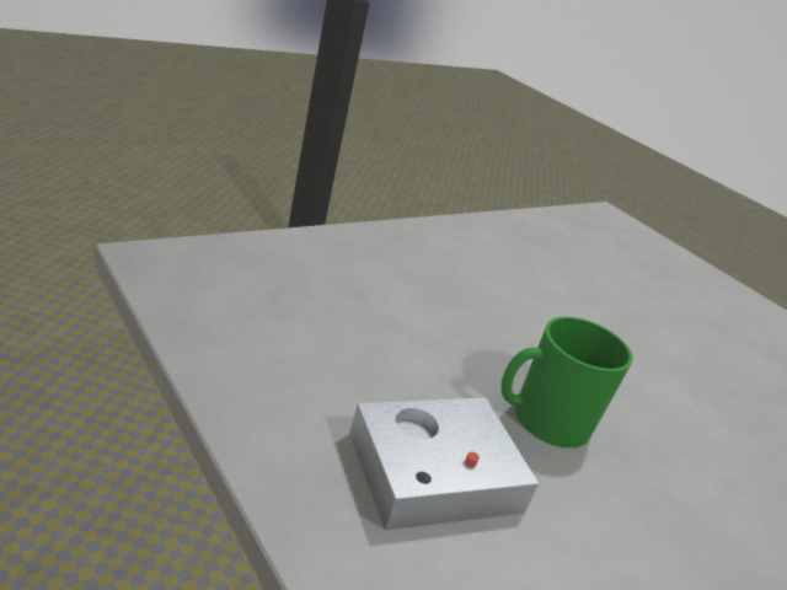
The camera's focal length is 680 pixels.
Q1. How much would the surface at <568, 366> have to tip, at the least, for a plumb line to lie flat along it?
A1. 0 degrees.

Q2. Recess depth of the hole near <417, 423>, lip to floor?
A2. 0.5 in.

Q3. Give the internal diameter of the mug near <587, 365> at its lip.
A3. 2.8 in.

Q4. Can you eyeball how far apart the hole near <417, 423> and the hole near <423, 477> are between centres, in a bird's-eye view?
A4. 2.2 in.

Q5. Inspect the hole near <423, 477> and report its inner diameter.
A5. 0.5 in.

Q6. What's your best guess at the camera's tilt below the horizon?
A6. 30 degrees.

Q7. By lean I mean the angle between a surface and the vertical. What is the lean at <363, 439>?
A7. 0 degrees.

